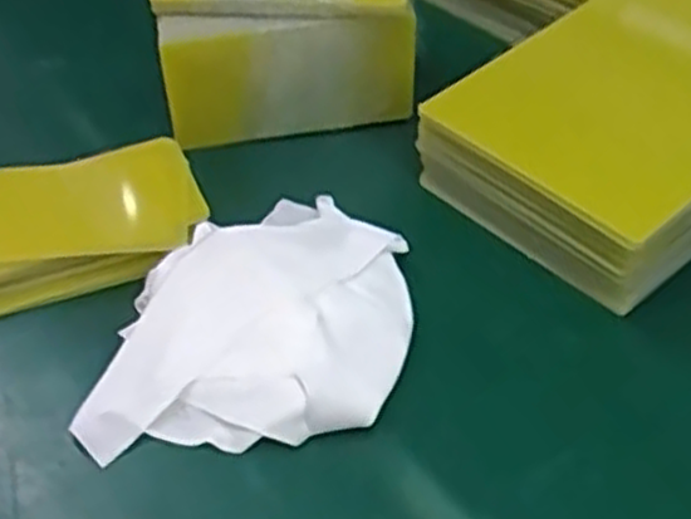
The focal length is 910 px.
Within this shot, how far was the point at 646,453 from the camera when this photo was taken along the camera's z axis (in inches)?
14.73

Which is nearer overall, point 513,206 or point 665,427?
point 665,427

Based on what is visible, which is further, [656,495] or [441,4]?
[441,4]

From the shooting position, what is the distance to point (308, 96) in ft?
1.666

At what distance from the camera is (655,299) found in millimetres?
438

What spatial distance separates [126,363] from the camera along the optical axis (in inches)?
15.42

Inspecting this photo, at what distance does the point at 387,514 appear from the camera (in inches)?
13.72

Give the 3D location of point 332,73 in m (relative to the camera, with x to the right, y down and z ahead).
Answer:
(-0.007, -0.102, 0.501)

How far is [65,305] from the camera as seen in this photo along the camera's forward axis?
0.431 meters

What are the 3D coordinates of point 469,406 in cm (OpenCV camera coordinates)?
(5.2, 6.2, 38.5)

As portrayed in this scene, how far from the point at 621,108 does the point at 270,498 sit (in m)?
0.262

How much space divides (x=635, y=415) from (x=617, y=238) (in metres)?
0.076

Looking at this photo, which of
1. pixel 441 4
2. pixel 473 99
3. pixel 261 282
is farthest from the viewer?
pixel 441 4

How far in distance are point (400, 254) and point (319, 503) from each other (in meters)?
0.137

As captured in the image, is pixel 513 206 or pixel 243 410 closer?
pixel 243 410

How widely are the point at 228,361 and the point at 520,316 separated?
14.1 centimetres

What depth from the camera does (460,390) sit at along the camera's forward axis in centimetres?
39.1

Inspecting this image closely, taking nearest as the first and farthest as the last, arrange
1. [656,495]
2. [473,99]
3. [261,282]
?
[656,495] → [261,282] → [473,99]

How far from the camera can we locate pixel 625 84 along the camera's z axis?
0.468 m

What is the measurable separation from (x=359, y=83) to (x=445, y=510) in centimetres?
25.2

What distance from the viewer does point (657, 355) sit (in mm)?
415

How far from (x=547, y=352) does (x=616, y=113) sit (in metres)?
0.134

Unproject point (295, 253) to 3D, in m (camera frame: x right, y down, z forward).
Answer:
(-0.023, -0.003, 0.429)
